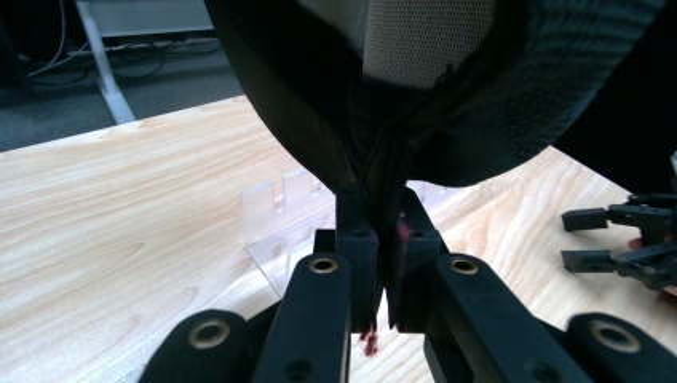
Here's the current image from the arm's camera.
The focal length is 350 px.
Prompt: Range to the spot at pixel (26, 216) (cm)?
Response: 28.9 centimetres

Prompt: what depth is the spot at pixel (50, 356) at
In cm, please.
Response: 22.2 centimetres

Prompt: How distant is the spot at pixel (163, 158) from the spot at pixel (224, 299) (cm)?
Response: 18.0 centimetres

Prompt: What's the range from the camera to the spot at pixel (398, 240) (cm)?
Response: 8.4 centimetres

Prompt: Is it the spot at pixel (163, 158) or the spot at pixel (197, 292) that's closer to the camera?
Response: the spot at pixel (197, 292)

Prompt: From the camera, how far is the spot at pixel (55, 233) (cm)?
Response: 28.2 centimetres

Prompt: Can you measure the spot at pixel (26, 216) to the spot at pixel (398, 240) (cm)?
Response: 34.7 centimetres

